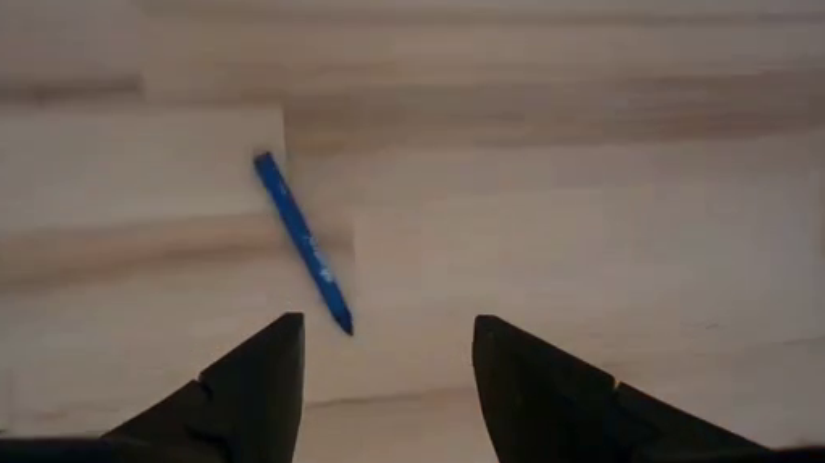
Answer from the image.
1. Does the TCP fall short of the blue pen located at 302,237 after 0.067 meters along its heading? Yes or no?
yes
2. Which way is the blue pen located at 302,237, left or right of the gripper jaws?
left
